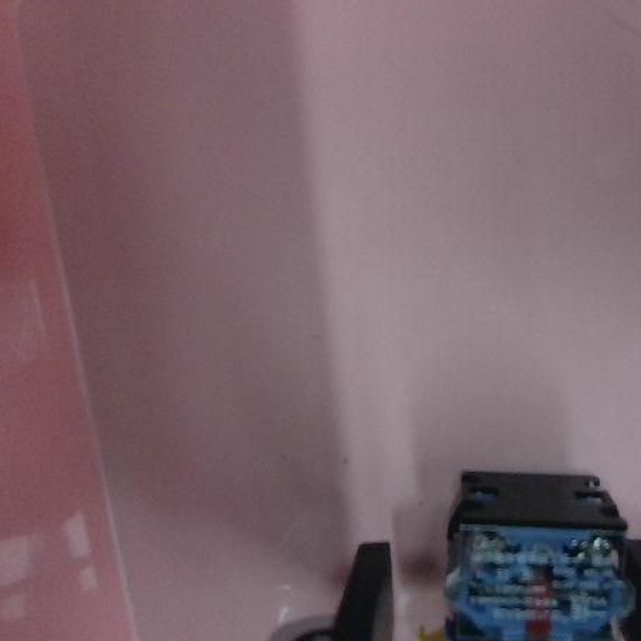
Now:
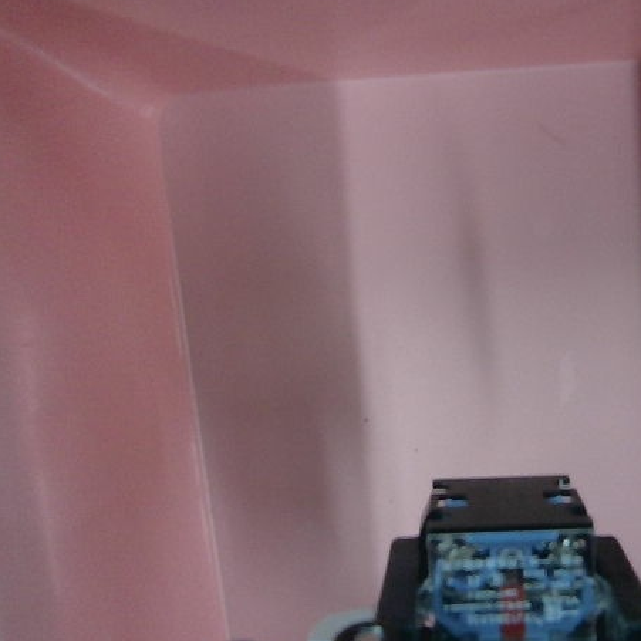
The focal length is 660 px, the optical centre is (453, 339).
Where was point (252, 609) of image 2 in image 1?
out of view
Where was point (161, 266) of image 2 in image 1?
[37, 238]
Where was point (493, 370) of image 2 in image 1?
[537, 382]
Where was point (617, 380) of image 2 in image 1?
out of view
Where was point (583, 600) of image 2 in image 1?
moved
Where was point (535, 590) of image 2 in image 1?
moved
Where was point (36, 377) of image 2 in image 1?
out of view
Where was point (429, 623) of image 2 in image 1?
moved
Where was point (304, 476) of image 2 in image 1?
[265, 539]
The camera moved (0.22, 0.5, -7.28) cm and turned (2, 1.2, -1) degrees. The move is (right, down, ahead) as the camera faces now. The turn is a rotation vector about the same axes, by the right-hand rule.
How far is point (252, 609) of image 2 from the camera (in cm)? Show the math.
In image 1: out of view, so can't triangulate
Depth ≈ 23.5 cm
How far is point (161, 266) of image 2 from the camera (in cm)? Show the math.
In image 1: (37, 238)
Lens distortion: small
With the camera's turn undone = (37, 238) rotated by (-2, -1.2, 1) degrees = (21, 253)
Parallax in x = 21 − 161 = -140 px
Pixels from centre = 21 − 453 = -432 px
Depth = (focal length × move right − pixels from centre × move ahead) / parallax = (660 × 0.22 − (-432) × (-7.28)) / (-140) = (145.2 − 3144.96) / (-140) = -2999.76 / (-140) = 21.4 cm
